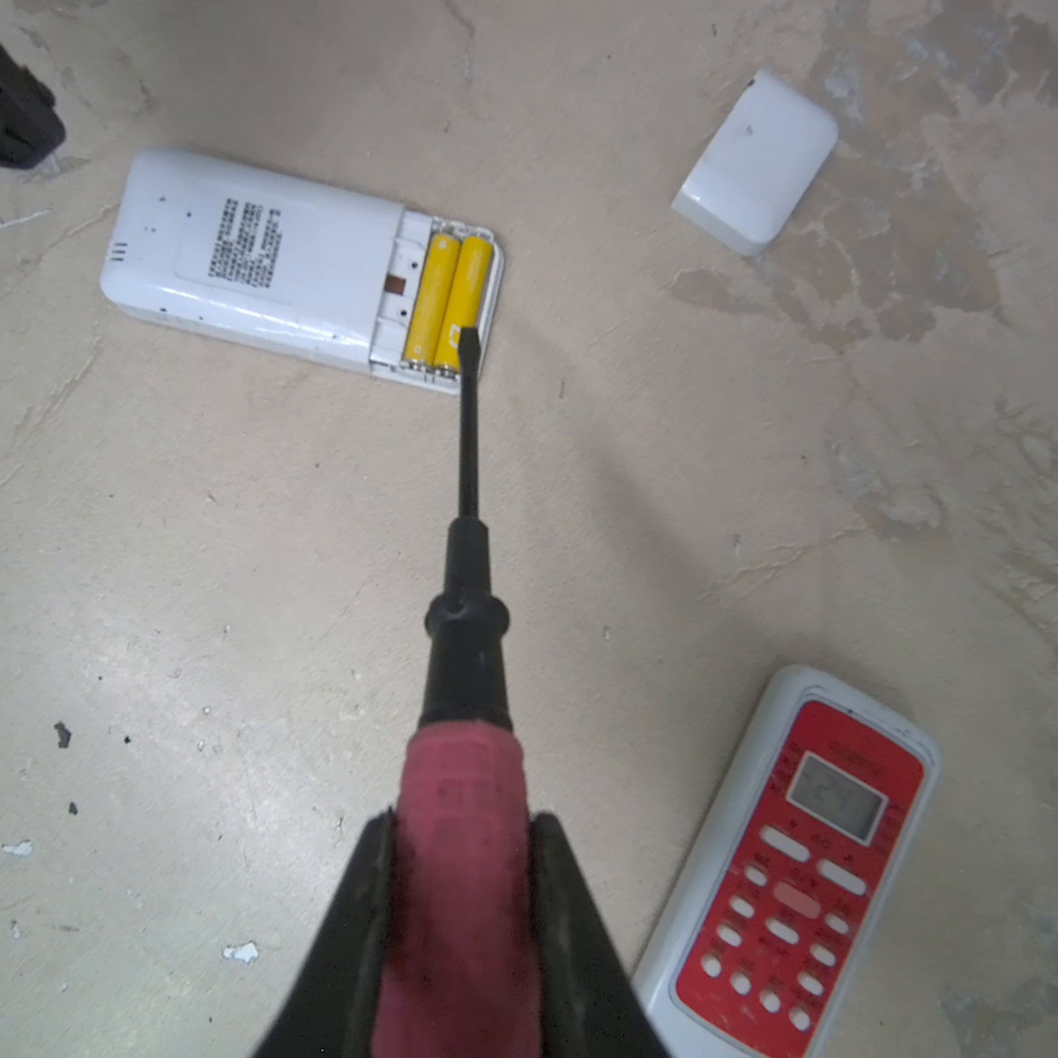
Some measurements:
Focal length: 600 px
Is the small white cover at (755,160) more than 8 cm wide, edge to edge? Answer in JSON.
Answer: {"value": false}
